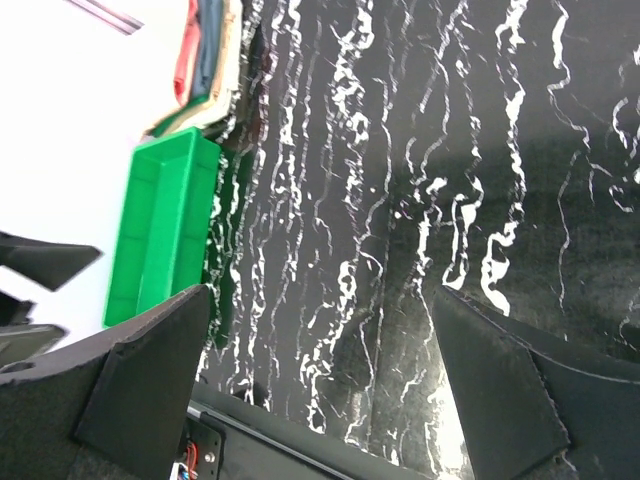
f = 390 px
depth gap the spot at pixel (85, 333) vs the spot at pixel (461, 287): 0.403 m
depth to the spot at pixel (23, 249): 0.344 m
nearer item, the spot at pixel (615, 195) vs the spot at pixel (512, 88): the spot at pixel (615, 195)
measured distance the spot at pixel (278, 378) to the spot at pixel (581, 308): 0.357 m
